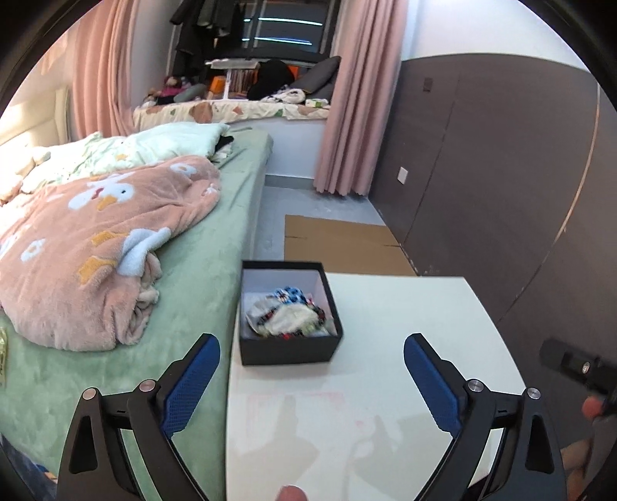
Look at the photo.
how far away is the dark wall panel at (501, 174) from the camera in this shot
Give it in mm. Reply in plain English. The dark wall panel at (501, 174) sits 585 mm from the camera.
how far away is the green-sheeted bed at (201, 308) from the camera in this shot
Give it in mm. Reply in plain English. The green-sheeted bed at (201, 308) sits 291 mm from the camera.
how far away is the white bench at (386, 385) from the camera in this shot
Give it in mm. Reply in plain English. The white bench at (386, 385) sits 246 mm from the camera.
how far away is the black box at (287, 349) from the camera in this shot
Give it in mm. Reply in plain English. The black box at (287, 349) sits 225 mm from the camera.
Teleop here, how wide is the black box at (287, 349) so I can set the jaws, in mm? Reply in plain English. A grasp on the black box at (287, 349) requires a jaw opening of about 106 mm.
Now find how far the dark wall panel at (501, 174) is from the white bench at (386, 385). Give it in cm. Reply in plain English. As the crow flies, the white bench at (386, 385) to the dark wall panel at (501, 174) is 82.5 cm.
